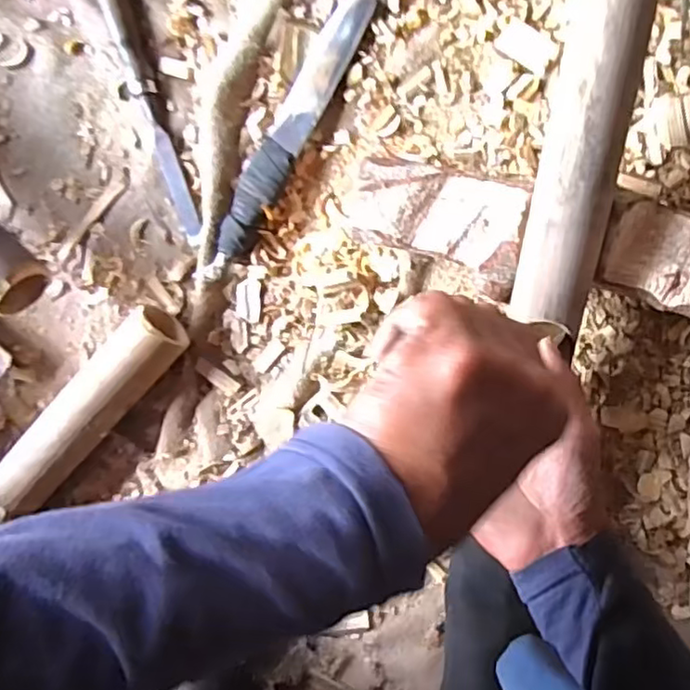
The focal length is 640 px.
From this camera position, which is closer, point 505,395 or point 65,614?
point 65,614

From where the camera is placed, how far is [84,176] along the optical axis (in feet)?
2.06

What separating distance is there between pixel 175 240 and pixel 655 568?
20.08 inches

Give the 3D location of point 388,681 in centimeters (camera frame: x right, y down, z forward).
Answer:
(4.2, 29.9, 56.6)

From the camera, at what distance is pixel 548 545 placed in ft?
1.17

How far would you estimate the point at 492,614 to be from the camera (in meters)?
0.45

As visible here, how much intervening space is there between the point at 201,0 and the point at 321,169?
0.18 meters

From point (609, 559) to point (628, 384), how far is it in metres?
0.21

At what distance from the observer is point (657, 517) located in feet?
1.66

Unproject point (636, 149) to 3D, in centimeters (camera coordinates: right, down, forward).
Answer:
(24.2, -16.2, 49.9)

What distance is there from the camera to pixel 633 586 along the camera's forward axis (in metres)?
0.34

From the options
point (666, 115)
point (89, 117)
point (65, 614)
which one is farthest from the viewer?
point (89, 117)

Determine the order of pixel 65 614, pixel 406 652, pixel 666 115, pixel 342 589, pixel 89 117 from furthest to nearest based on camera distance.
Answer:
pixel 89 117 → pixel 406 652 → pixel 666 115 → pixel 342 589 → pixel 65 614

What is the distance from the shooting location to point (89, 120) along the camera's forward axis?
624 mm

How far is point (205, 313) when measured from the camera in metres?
0.59

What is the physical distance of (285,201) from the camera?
577mm

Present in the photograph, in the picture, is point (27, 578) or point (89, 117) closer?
point (27, 578)

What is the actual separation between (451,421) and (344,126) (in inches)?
15.27

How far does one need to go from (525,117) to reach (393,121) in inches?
4.43

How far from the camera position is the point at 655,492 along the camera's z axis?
506mm

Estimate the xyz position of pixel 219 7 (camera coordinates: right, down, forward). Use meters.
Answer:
(-0.105, -0.296, 0.588)

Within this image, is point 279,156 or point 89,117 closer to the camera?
point 279,156

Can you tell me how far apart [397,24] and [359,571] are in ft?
1.54
